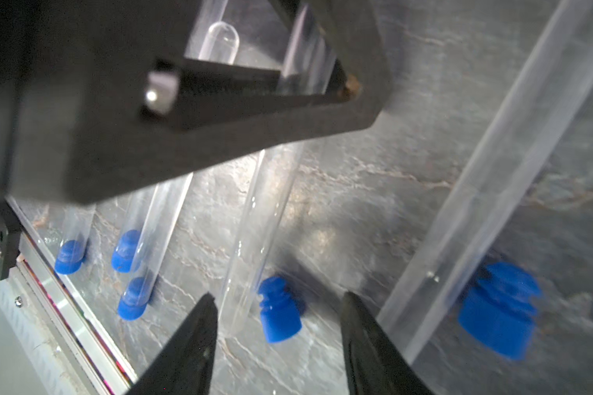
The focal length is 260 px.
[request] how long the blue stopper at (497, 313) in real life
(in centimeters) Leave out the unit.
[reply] 2.2
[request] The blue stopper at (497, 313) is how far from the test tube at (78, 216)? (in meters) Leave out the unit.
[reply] 0.234
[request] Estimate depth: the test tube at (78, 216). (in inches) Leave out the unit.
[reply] 7.4
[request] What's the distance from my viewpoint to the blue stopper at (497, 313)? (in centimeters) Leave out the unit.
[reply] 7.2
